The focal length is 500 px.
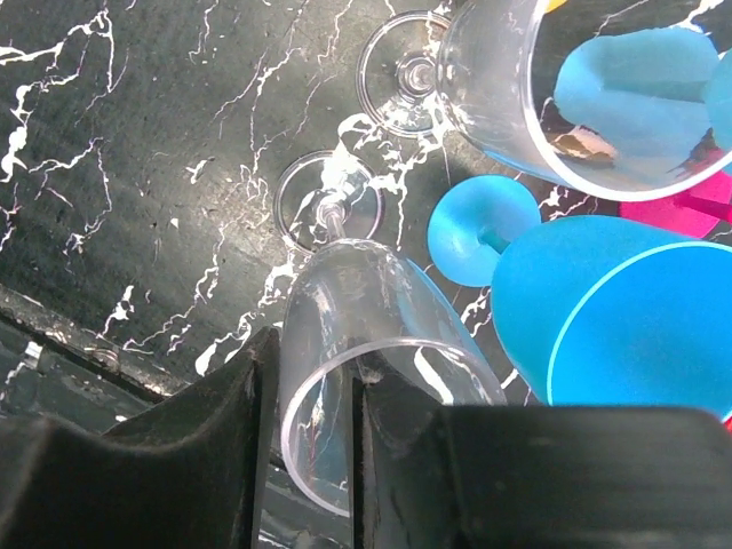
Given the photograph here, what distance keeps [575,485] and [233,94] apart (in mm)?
286

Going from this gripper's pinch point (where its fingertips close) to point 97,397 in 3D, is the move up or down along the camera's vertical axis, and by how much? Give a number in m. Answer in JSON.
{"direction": "down", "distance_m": 0.068}

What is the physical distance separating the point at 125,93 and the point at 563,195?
0.891ft

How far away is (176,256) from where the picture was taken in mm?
306

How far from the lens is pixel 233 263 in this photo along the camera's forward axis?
31.2 centimetres

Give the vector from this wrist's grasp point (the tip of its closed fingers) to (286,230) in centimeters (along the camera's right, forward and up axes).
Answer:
(-3.3, 16.1, 4.7)

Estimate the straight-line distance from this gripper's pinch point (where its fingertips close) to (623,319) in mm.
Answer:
157

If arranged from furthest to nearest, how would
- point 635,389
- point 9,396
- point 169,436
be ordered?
point 9,396 > point 635,389 > point 169,436

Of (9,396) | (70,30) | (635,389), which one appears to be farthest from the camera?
(9,396)

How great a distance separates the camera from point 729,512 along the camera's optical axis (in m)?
0.031

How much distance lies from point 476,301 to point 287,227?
0.137 meters

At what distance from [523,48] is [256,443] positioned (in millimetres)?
96

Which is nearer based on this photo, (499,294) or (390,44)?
(499,294)

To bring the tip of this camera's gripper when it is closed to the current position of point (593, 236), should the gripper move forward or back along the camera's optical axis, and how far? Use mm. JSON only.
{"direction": "forward", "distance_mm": 37}

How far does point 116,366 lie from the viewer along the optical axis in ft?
1.084

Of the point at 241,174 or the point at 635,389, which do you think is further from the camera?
the point at 241,174

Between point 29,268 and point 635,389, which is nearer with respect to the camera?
point 635,389

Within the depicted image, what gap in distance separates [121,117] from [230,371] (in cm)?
23.1

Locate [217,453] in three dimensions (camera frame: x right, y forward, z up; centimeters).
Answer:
(-2.2, 7.2, -2.6)

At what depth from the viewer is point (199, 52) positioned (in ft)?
0.880

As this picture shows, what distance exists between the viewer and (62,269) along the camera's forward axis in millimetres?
299

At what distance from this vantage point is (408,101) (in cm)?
29.2

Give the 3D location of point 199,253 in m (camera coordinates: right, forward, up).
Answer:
(-0.105, 0.307, 0.013)

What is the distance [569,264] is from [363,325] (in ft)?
0.286

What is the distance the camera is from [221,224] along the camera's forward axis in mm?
303

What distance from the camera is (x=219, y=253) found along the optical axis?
309 mm

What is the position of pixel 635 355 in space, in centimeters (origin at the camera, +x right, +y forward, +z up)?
(11.7, 22.1, -3.5)
